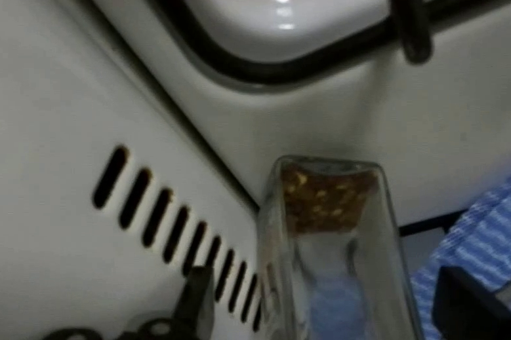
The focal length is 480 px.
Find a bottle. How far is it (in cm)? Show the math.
Pixel: (343, 278)
Edges: (259, 275), (406, 273)
Size in the image = √((406 − 259)² + (275 − 273)²) = 147 px
Real size ≈ 5.0 cm
Depth = focal length × real size ÷ size in the image = 480 × 5.0 ÷ 147 = 16.3 cm
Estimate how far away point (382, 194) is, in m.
0.172
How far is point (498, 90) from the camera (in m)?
0.152
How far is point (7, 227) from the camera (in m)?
0.101
